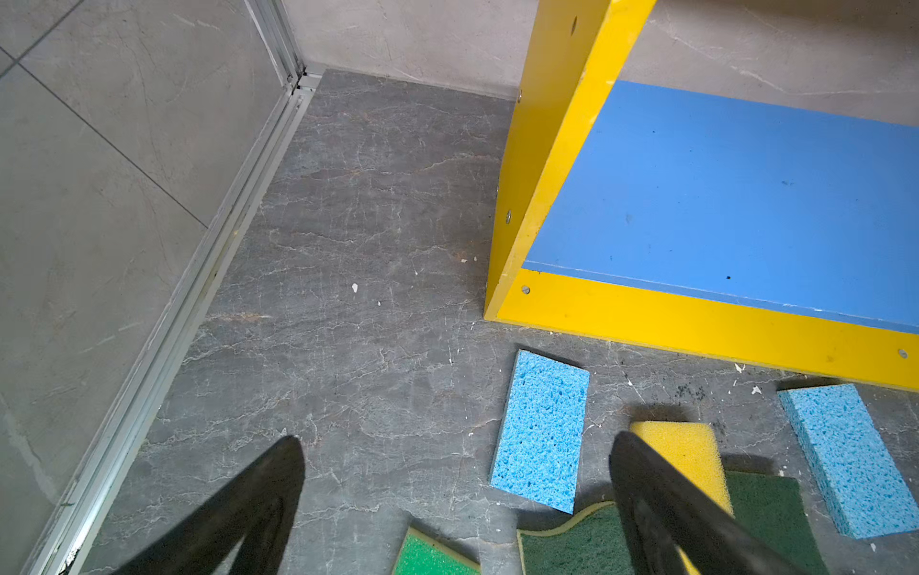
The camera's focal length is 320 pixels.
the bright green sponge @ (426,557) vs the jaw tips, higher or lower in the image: lower
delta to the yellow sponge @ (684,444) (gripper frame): 0.21 meters right, then 0.18 meters down, then 0.14 meters forward
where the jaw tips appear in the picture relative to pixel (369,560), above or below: above
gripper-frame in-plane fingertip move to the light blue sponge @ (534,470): 0.07 meters right, then 0.20 meters down
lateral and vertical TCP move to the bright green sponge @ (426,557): 0.03 meters left, then 0.22 meters down
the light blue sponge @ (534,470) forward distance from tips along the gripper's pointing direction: 0.13 meters
